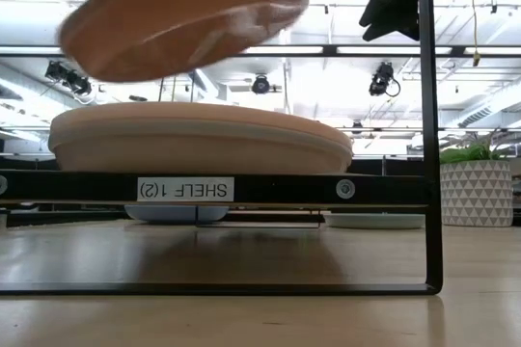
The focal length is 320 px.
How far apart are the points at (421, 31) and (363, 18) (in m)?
0.11
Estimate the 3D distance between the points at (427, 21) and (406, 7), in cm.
4.4
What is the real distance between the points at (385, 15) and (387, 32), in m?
0.03
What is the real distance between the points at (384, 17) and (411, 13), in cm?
3.6
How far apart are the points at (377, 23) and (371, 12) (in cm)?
4.0
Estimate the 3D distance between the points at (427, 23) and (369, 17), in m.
0.12
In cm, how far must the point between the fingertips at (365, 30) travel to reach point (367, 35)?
1.4
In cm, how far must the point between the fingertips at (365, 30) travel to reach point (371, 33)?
1.6
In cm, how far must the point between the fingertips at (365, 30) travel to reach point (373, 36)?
1.7
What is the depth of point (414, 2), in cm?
44.6
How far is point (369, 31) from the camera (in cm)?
44.4
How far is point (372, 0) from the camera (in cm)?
40.8
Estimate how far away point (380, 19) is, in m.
0.45
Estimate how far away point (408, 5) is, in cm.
44.4
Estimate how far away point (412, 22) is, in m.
0.44
